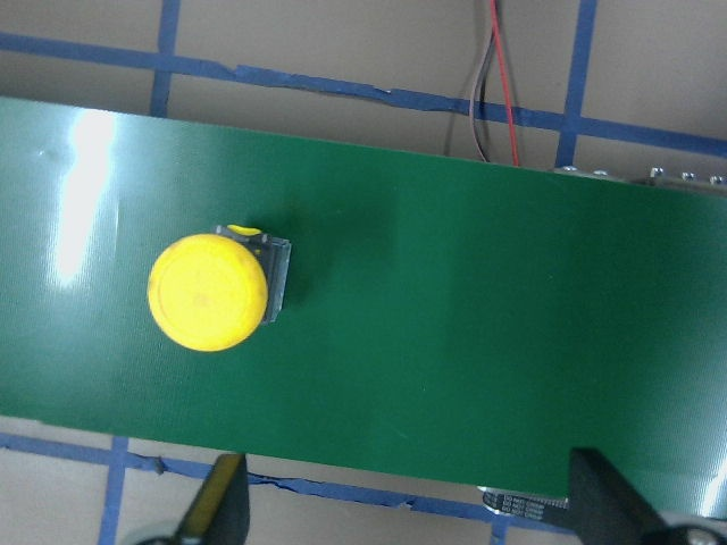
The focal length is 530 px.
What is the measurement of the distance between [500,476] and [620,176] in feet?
0.601

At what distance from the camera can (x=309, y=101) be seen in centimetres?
30.3

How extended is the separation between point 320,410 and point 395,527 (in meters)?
0.130

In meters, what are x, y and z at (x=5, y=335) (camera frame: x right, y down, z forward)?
(-0.169, 0.029, 0.246)

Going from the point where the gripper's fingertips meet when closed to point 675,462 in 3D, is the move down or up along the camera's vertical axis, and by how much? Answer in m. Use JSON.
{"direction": "down", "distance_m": 0.032}

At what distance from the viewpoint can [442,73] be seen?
301 mm

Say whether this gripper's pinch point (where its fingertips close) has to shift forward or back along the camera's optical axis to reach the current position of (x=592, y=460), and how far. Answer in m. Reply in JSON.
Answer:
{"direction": "back", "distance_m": 0.026}

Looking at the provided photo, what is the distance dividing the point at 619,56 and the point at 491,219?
0.479ft

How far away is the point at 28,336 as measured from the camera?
0.806ft

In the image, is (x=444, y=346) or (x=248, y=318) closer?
(x=248, y=318)

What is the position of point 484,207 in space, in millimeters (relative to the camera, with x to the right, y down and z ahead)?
(54, -30, 239)

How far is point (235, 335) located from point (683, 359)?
0.662 ft

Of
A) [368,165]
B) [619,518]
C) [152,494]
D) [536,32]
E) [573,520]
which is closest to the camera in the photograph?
[619,518]

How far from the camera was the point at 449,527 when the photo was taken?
1.071 ft

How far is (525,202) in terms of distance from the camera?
23.8 centimetres

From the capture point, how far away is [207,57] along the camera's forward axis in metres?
0.301

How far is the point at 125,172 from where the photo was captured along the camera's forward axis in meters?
0.241

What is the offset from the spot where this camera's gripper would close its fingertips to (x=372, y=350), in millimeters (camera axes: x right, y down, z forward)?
(-9, -22, 84)

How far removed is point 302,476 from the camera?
0.324 meters

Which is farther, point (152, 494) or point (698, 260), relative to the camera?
point (152, 494)

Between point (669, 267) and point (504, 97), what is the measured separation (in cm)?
12.6

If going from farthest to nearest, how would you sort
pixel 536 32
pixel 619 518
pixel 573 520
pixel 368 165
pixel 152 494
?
pixel 152 494
pixel 536 32
pixel 368 165
pixel 573 520
pixel 619 518

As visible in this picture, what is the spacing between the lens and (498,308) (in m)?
0.243

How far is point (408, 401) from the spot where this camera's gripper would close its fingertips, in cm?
8.5

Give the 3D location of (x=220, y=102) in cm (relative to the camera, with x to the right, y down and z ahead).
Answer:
(-8.3, -9.8, 30.3)

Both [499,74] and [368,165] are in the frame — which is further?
[499,74]

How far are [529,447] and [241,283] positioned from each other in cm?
15.5
